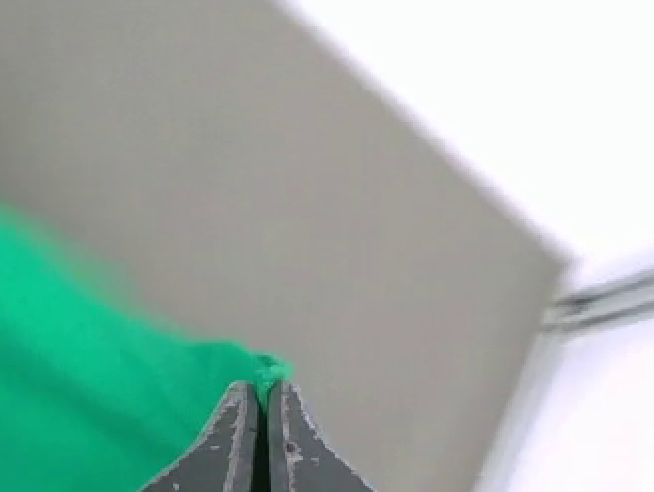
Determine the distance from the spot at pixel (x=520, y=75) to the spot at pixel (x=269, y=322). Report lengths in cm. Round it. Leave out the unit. 27
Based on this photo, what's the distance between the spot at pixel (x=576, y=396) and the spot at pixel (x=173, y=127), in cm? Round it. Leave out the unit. 41
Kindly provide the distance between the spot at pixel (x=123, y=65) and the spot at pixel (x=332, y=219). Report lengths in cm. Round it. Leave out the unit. 20
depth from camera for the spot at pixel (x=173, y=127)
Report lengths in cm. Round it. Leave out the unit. 59
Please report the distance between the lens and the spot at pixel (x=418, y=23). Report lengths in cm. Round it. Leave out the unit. 63
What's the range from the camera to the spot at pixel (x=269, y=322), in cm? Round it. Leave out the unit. 58
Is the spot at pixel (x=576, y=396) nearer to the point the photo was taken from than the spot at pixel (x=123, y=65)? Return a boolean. false
